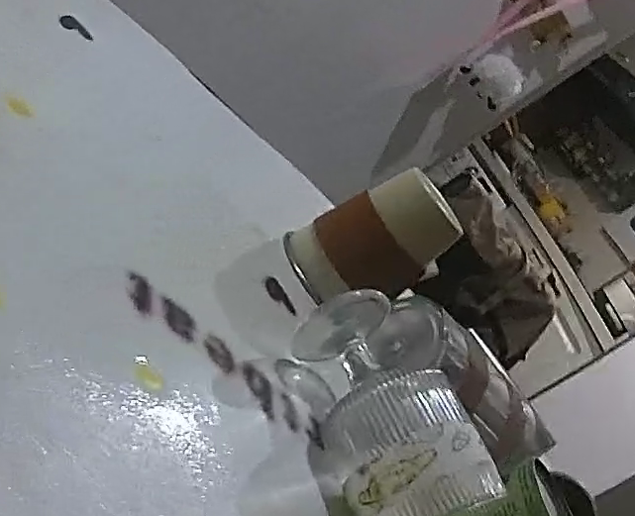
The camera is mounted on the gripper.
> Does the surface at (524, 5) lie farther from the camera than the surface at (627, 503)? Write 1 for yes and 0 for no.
0
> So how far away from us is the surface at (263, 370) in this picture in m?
0.3 metres.
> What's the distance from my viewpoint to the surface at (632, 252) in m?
I'd say 2.8 metres.
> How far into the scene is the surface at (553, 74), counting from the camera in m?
It's 1.3 metres away.
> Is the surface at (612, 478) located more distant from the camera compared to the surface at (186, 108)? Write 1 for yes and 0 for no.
1
